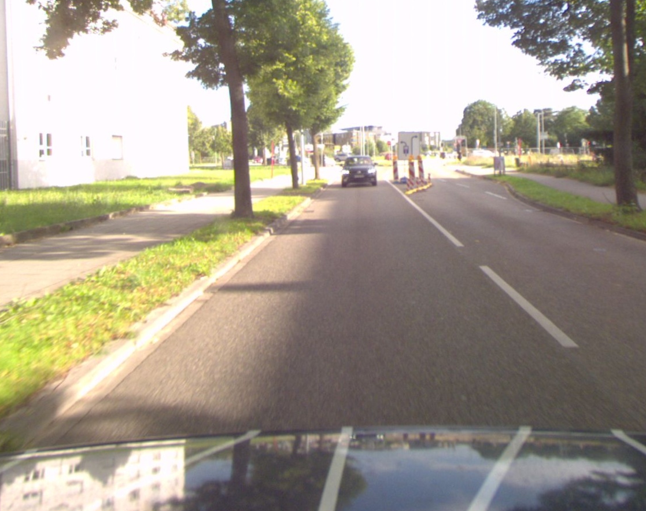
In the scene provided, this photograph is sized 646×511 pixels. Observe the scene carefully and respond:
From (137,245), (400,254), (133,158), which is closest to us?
(400,254)

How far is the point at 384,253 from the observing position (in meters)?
9.37

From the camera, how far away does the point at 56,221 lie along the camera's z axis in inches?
502

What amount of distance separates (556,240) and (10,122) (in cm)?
2306

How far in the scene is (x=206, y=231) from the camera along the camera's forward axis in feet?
38.3

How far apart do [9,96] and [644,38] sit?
2435 cm

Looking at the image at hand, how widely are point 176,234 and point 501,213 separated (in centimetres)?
913

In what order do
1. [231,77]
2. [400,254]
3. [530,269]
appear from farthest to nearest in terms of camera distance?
[231,77], [400,254], [530,269]

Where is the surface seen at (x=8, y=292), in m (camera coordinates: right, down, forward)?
(-3.90, 0.41, 6.96)

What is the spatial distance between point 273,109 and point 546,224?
39.1 ft

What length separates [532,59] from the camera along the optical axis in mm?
12265

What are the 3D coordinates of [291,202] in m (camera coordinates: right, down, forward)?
(-1.01, -1.85, 17.81)

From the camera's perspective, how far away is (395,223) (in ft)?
43.9

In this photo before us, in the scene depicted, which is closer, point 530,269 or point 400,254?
point 530,269

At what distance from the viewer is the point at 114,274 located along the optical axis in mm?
7875

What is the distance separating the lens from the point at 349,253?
9.28 meters

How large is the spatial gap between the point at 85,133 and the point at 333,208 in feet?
61.9

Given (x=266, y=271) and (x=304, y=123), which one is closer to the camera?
(x=266, y=271)

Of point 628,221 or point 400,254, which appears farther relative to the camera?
point 628,221

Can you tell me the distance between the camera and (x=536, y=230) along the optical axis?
38.4 feet

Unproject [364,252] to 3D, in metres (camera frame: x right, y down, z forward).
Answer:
(0.73, -0.08, 9.15)

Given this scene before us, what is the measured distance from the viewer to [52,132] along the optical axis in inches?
1032

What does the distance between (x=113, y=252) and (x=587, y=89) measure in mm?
11186
